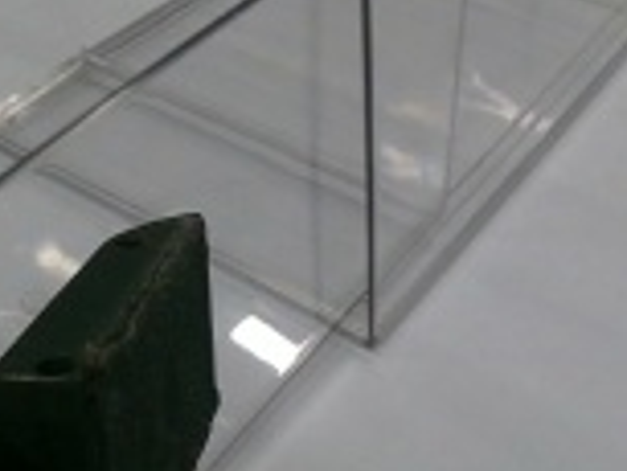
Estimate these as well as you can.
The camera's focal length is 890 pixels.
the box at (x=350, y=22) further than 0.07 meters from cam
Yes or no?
yes

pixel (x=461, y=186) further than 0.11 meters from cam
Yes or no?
yes

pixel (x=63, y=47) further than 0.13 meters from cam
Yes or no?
yes

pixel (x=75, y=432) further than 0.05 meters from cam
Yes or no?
yes

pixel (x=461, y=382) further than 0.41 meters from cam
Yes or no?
no

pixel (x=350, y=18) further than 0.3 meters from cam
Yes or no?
no

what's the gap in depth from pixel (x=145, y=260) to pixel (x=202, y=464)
0.109 meters

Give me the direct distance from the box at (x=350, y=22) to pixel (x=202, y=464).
0.100 meters

